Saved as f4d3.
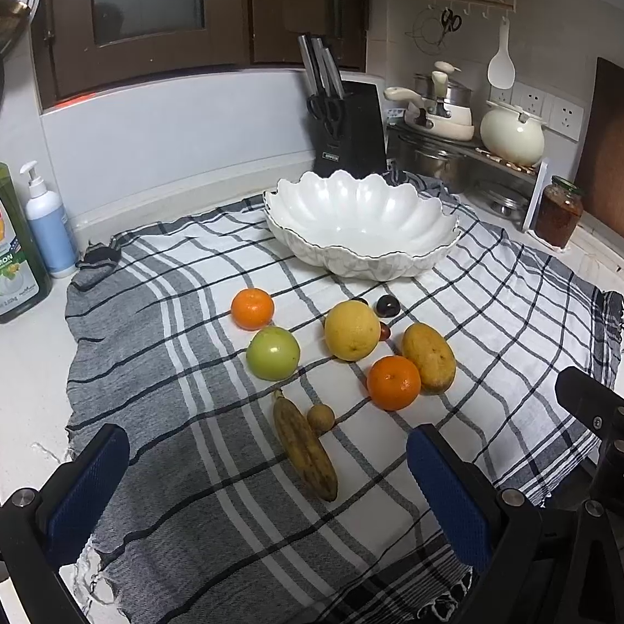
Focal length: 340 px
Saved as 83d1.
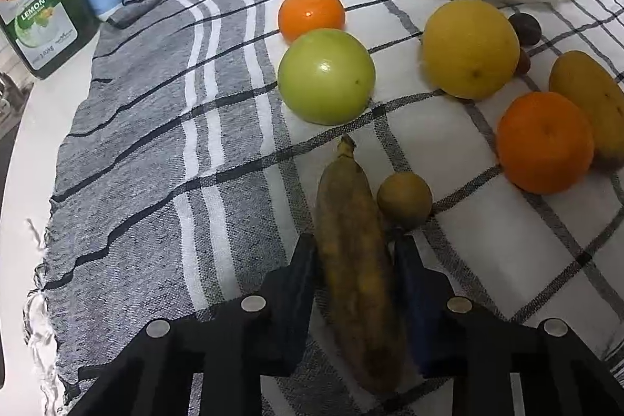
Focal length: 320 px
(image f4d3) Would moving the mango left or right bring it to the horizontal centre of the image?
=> left
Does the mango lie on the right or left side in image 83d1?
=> right
